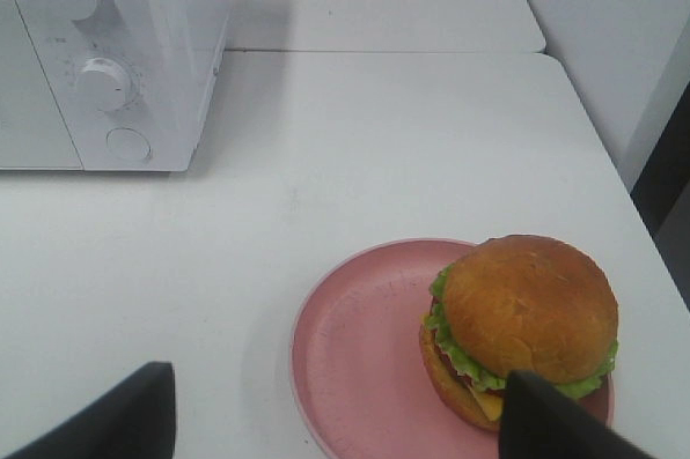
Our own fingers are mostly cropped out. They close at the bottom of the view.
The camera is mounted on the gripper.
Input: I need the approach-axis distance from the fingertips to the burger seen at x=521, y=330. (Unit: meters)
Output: Approx. 0.163 m
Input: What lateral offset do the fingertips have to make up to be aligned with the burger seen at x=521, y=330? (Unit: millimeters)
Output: Right 87 mm
